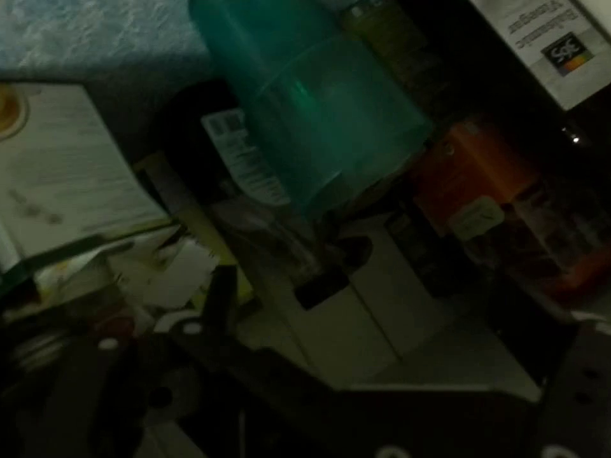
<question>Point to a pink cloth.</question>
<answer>pink cloth not visible</answer>
<question>Tell me how far it is between the balsamic vinegar bottle at 564,51 and the point at 451,151. Give it in cm. A rough figure will do.</question>
<answer>9</answer>
<question>Please tell me the depth of the orange package as seen from the camera. Give it in cm. A rough figure will do.</question>
<answer>33</answer>
